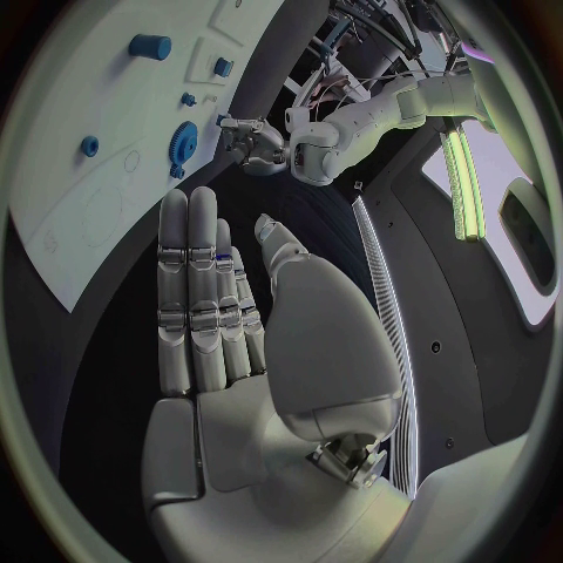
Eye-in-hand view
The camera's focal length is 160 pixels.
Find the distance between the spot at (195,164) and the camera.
0.28 m
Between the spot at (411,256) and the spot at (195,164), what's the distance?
1.89 m
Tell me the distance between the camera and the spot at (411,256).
1.30 m
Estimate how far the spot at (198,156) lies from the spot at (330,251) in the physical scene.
1.20 m
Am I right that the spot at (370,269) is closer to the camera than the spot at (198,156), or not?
No
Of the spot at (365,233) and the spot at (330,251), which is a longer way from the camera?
The spot at (365,233)
